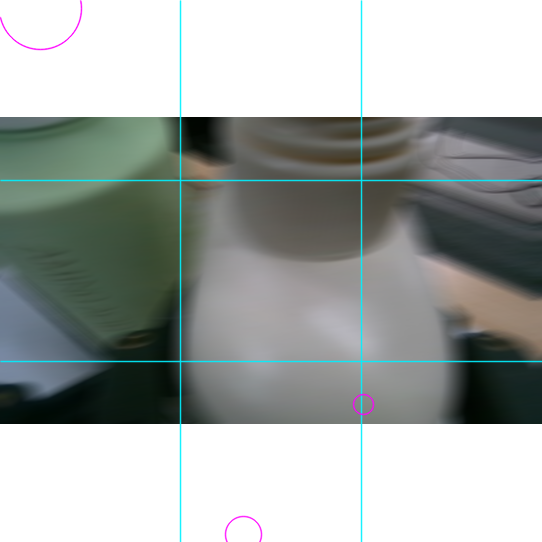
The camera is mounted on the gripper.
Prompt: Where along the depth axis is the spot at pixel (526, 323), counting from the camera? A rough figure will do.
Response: Around 28 centimetres.

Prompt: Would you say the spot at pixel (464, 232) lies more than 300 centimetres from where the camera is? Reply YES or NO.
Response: NO.

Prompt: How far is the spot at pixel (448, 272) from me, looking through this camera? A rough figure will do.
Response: Around 32 centimetres.

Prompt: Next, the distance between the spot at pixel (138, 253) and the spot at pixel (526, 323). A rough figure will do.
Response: Around 37 centimetres.

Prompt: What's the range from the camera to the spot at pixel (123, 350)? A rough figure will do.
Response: Around 7 centimetres.

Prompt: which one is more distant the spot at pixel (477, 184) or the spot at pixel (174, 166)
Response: The spot at pixel (477, 184).

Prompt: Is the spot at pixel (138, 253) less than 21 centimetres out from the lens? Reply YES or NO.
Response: YES.

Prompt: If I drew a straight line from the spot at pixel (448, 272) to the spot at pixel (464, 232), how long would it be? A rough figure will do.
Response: Around 113 centimetres.

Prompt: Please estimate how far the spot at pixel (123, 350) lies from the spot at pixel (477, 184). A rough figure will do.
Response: Around 183 centimetres.

